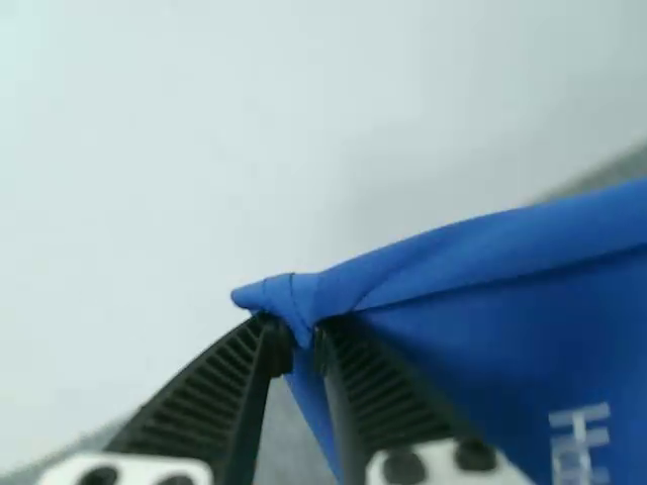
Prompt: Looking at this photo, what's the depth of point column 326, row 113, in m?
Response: It's 0.41 m away.

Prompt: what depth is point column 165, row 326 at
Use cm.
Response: Roughly 48 cm from the viewpoint.

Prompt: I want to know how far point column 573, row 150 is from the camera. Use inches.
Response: About 20 in from the camera.

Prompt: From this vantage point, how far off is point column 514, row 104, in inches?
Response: Approximately 18 in.

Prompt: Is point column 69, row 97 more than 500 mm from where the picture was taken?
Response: No

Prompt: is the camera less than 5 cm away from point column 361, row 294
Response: No

